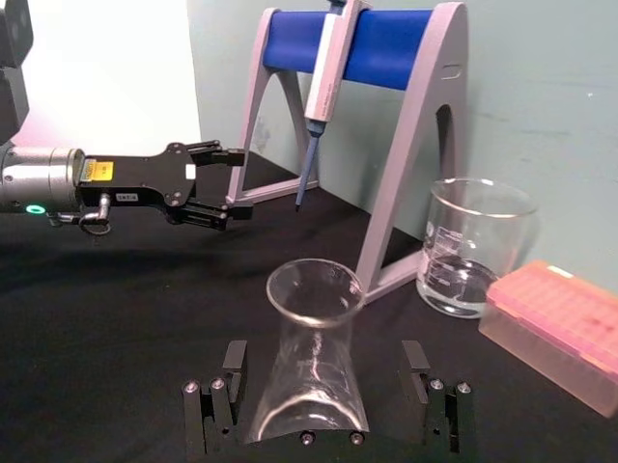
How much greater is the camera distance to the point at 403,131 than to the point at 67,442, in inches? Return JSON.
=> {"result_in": 3.4}
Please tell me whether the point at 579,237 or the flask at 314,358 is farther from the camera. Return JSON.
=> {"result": "point at 579,237"}
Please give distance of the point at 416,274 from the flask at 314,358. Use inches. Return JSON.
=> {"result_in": 11.0}
